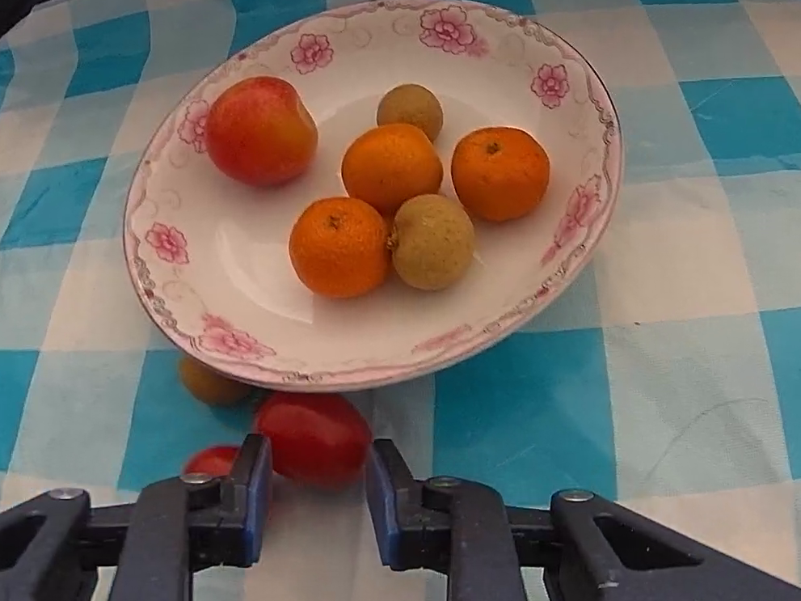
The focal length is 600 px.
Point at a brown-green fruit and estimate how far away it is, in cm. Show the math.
Position in the image: (432, 234)
Edges: (432, 194), (432, 289)
Apparent size = 289 − 194 = 95 px
Actual size ≈ 3.0 cm
Distance from the camera = focal length × actual size ÷ apparent size = 600 × 3.0 ÷ 95 = 18.9 cm
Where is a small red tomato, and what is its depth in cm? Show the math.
Position in the image: (320, 438)
Edges: (311, 484), (314, 394)
Apparent size = √((314 − 311)² + (484 − 394)²) = 90 px
Actual size ≈ 2.6 cm
Distance from the camera = focal length × actual size ÷ apparent size = 600 × 2.6 ÷ 90 = 17.3 cm
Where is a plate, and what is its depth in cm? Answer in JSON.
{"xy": [208, 263], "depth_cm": 22.6}
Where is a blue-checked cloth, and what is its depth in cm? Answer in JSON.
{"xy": [747, 357], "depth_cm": 15.2}
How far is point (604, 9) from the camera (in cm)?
24.4
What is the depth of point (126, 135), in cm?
30.3
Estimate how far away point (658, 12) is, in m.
0.231
